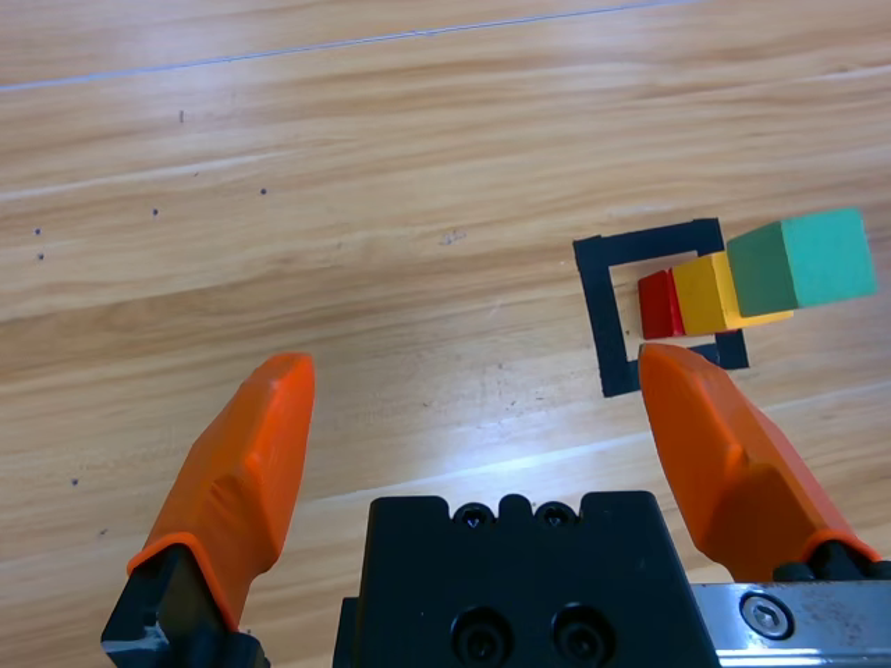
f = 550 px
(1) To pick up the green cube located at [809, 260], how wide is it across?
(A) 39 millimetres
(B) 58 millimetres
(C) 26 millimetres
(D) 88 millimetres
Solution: (A) 39 millimetres
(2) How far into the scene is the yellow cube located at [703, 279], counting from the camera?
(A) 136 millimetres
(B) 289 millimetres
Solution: (B) 289 millimetres
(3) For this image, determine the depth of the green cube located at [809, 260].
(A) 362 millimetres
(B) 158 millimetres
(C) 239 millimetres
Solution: (C) 239 millimetres
